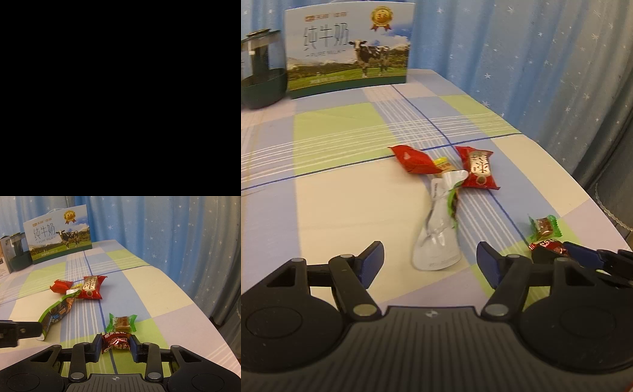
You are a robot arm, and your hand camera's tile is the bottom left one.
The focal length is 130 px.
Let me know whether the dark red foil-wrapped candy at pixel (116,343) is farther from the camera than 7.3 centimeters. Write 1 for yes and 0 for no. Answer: 1
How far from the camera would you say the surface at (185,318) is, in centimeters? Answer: 19.8 centimeters.
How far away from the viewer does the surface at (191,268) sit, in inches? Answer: 33.7 inches.
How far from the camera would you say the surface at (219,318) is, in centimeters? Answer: 100.2 centimeters.
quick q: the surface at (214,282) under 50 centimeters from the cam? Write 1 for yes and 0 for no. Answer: 0
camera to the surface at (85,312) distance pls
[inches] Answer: 8.8 inches.
